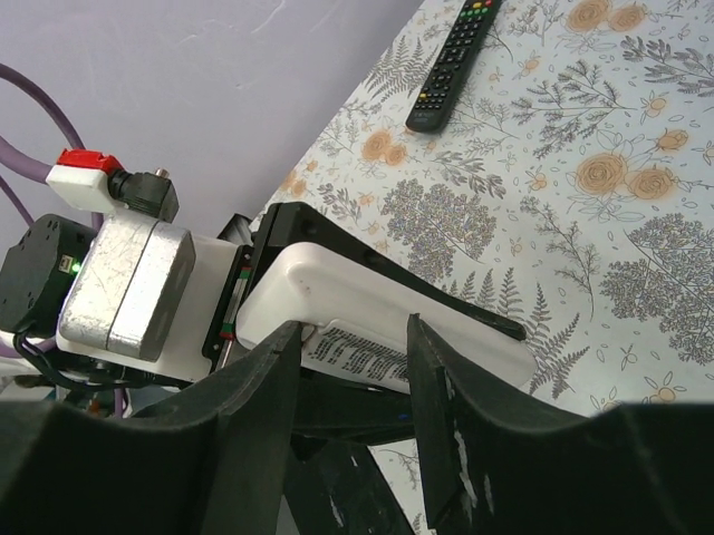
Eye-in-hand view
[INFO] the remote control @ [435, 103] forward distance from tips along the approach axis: 38.5 centimeters.
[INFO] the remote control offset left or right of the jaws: 8.8 centimeters to the right.
